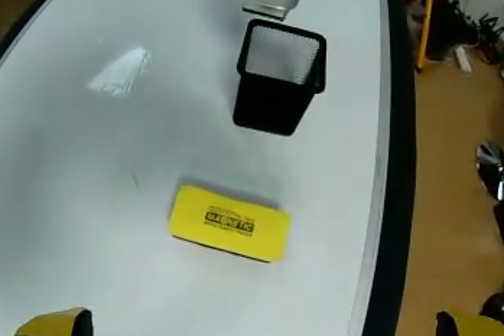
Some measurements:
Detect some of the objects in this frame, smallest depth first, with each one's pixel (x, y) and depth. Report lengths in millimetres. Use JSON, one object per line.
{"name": "yellow magnetic eraser", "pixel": [201, 217], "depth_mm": 274}
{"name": "black mesh pen holder", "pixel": [280, 68], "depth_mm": 323}

